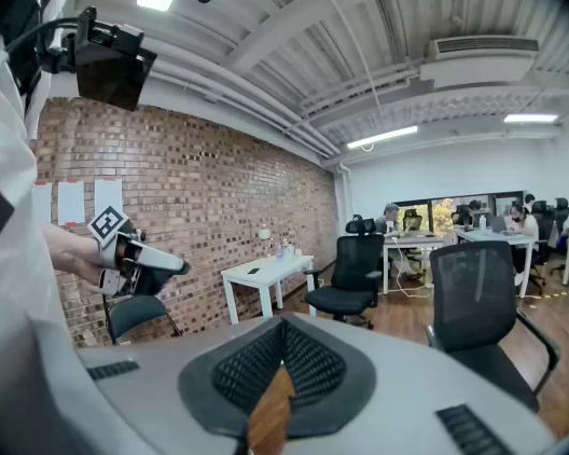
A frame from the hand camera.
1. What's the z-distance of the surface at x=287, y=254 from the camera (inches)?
63.9in
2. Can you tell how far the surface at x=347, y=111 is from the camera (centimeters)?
208.9cm
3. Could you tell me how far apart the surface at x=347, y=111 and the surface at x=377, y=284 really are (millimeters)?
2411mm
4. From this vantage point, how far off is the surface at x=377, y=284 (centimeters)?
108.4cm
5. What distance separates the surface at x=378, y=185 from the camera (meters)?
3.622m
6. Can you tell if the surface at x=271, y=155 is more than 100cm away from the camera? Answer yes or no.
Yes
